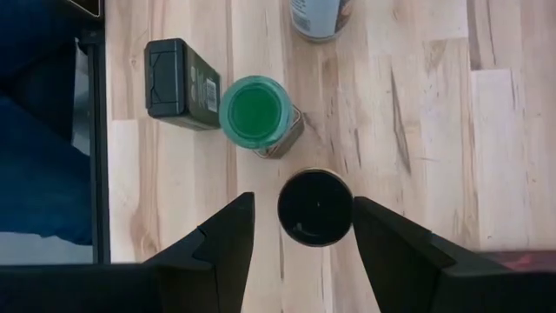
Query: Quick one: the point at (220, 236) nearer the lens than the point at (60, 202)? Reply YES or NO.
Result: YES
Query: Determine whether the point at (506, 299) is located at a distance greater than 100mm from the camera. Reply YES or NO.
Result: NO
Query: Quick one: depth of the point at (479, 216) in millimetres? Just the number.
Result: 250
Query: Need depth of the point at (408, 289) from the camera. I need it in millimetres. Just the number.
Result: 69
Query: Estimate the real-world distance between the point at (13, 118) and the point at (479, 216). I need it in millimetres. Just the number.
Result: 714
